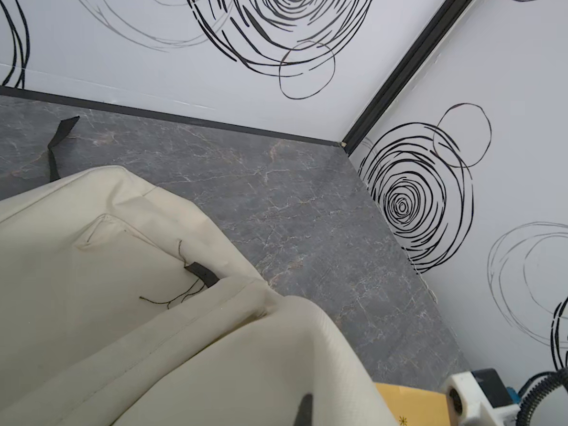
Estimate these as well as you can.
### How far is the point at x=469, y=4 away from the backpack at pixel x=65, y=330?
A. 1.223 m
B. 0.784 m
B. 0.784 m

### Ranking the backpack at pixel x=65, y=330 and the point at x=211, y=241 by distance from the camera, which comes out farther?
A. the point at x=211, y=241
B. the backpack at pixel x=65, y=330
A. the point at x=211, y=241

### How much distance lies between the point at x=5, y=191 and the point at x=557, y=224, point to point?
A. 1.474 m
B. 2.905 m
C. 0.748 m
D. 0.380 m
C. 0.748 m

### Does the camera see the point at x=469, y=4 from a shorter distance than the point at x=16, y=252?
A. Yes
B. No
B. No

### distance from camera to the point at x=496, y=5?
A. 0.258 m
B. 0.560 m
B. 0.560 m

### Would you say the point at x=149, y=120 is behind the point at x=5, y=191, depth-wise, from the camera's view?
A. Yes
B. No
A. Yes

